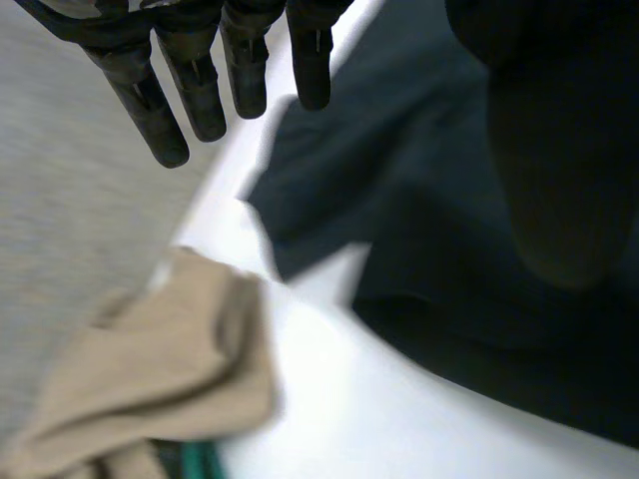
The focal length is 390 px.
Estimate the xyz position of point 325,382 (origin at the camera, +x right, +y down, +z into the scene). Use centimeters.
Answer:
(0.4, 10.0, 27.9)

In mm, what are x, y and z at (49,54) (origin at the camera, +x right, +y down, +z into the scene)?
(-408, -284, 584)

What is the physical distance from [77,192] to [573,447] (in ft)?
2.304

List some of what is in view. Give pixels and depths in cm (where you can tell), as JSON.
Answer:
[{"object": "tan cloth", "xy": [151, 380], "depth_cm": 29.7}, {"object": "dark cloth", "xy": [438, 200]}]

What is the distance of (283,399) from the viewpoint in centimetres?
30.1

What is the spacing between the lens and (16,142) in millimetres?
576

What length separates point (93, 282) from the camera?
25.92 inches

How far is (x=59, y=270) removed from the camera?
2.062ft

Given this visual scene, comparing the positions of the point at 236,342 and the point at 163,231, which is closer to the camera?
the point at 236,342

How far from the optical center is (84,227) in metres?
0.640

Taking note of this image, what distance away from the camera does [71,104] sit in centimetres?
60.8

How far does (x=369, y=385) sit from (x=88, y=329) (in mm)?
302

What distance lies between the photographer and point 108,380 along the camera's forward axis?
306 millimetres

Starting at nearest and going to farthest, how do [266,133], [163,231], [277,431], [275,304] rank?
[277,431] < [275,304] < [266,133] < [163,231]

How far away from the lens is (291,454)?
0.269m

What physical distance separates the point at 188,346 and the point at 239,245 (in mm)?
185

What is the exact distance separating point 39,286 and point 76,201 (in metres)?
0.148

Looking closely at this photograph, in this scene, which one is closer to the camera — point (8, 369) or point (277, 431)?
point (277, 431)
